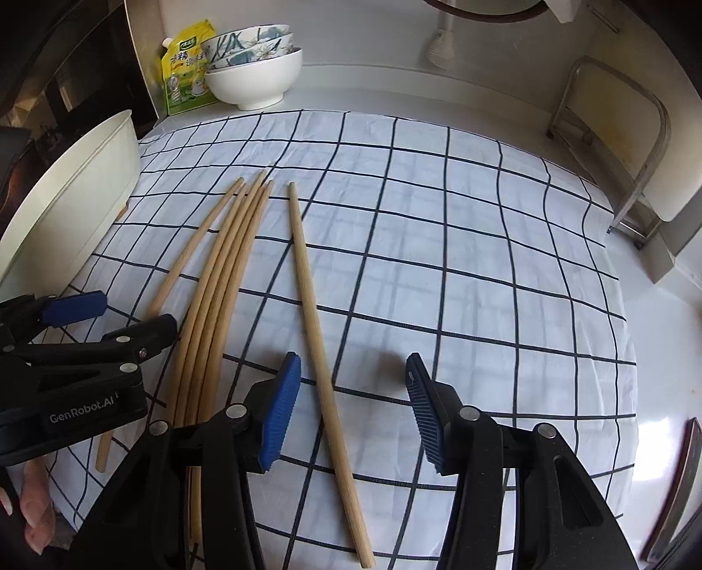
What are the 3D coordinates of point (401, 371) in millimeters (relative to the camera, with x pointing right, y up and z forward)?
(23, -35, 123)

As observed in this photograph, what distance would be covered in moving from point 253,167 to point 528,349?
24.4 cm

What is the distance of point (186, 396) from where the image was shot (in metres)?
0.111

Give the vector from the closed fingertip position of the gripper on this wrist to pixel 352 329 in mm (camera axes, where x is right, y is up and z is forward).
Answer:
(-1, 21, 4)

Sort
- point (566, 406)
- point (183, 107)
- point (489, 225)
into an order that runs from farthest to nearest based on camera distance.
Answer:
point (183, 107), point (489, 225), point (566, 406)

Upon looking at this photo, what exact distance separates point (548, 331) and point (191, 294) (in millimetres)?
215

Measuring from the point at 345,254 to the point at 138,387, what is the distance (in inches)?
4.93

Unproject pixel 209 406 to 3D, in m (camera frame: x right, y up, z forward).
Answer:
(-0.070, -0.052, 0.110)

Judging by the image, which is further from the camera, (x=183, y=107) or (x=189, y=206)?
(x=183, y=107)

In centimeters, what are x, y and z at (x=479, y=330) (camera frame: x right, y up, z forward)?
(6.8, -1.7, 13.2)

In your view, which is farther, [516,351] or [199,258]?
[199,258]

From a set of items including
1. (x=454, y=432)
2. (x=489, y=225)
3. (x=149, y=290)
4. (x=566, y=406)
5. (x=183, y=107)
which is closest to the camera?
(x=454, y=432)

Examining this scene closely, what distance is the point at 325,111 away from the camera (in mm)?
209

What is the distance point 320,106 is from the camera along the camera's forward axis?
0.907ft

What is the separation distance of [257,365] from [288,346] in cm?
1.8

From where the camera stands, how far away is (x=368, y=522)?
88 millimetres

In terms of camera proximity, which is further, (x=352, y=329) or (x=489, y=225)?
(x=489, y=225)

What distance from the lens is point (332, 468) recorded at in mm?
101

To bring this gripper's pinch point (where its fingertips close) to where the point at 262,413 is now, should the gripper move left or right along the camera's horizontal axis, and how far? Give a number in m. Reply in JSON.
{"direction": "left", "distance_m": 0.030}

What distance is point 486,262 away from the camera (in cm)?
15.3

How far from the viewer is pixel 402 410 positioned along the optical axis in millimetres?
114

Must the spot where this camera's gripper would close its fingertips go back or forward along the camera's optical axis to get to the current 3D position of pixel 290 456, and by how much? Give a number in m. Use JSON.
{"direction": "back", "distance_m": 0.026}

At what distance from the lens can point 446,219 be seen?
0.560 feet

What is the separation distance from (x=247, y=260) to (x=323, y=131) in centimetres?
14.5

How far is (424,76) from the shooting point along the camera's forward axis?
0.907 ft

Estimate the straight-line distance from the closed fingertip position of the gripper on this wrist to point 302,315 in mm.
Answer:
39

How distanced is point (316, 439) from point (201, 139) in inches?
12.26
